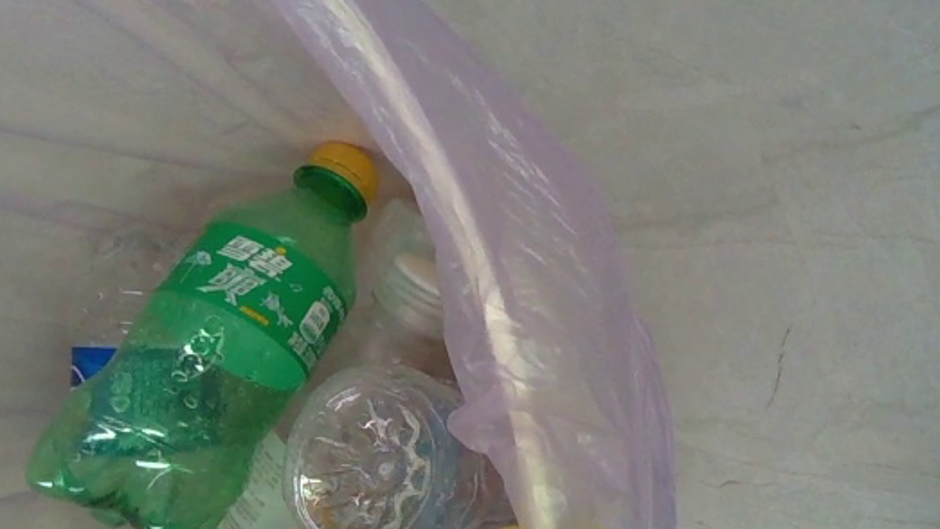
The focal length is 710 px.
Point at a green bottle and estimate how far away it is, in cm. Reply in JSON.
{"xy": [206, 362], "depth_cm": 20.9}
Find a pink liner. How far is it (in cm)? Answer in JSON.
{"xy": [512, 319], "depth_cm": 8.2}
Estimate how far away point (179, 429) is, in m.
0.210
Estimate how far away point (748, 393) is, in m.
0.368
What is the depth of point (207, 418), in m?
0.213
